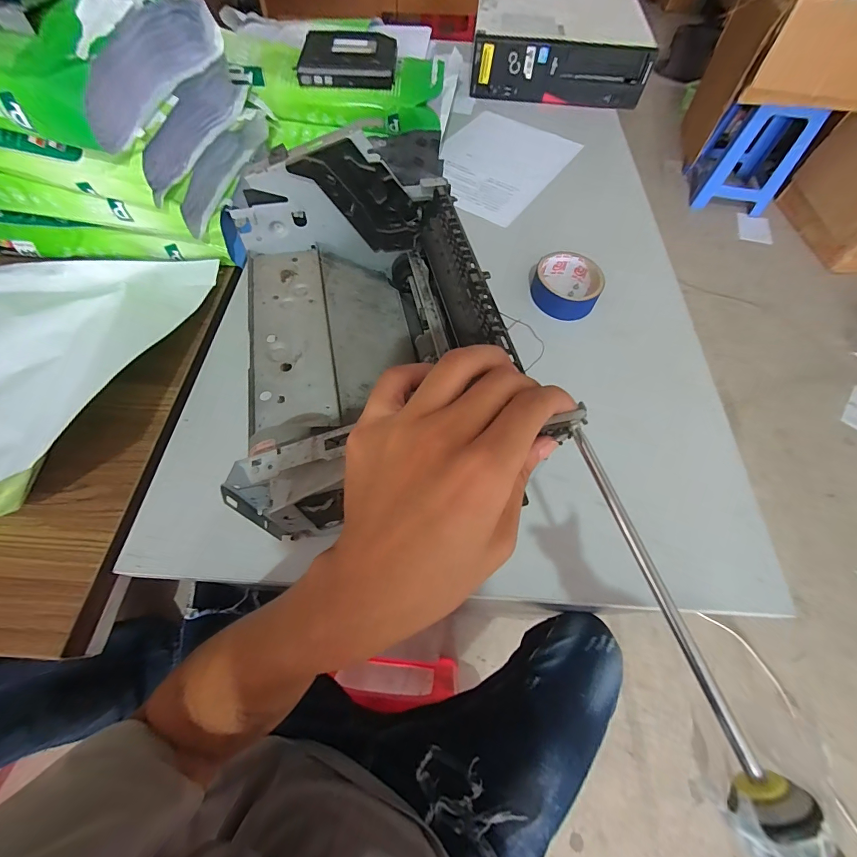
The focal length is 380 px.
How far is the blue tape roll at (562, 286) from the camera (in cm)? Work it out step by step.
Edges: (529, 286), (604, 286)
Real size ≈ 9.8 cm
Size in the image = 604 - 529 = 75 px
Depth = focal length * real size / size in the image = 380 * 9.8 / 75 = 49.7 cm
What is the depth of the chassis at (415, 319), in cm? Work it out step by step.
Edges: (332, 133), (332, 533)
Real size ≈ 34.6 cm
Size in the image = 533 - 133 = 400 px
Depth = focal length * real size / size in the image = 380 * 34.6 / 400 = 32.9 cm
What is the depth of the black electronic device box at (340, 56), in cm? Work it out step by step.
Edges: (299, 57), (397, 61)
Real size ≈ 14.6 cm
Size in the image = sqrt((397 - 299)^2 + (61 - 57)^2) = 98 px
Depth = focal length * real size / size in the image = 380 * 14.6 / 98 = 56.6 cm
